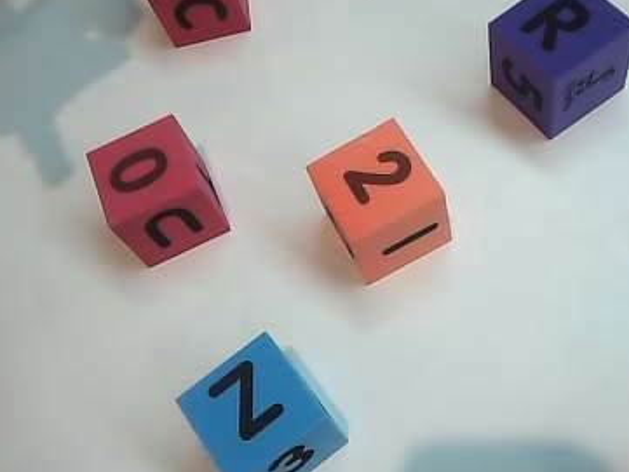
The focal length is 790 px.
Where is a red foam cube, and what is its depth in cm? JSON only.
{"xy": [159, 199], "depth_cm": 39.6}
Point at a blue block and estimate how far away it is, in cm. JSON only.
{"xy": [561, 46], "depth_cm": 38.5}
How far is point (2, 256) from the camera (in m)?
0.46
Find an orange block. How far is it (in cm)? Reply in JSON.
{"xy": [380, 194], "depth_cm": 37.1}
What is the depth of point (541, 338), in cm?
37.8
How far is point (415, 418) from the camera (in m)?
0.38
